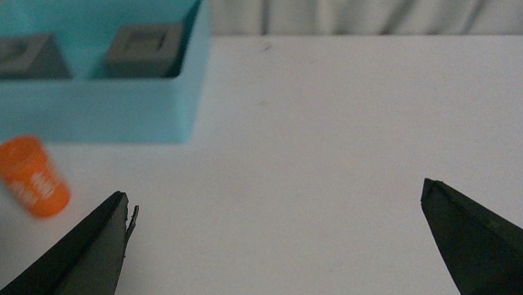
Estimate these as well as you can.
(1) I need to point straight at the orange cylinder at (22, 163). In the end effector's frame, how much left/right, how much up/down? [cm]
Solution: left by 20.1; down by 13.8
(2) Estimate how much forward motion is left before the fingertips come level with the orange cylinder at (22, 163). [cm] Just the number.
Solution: 18.9
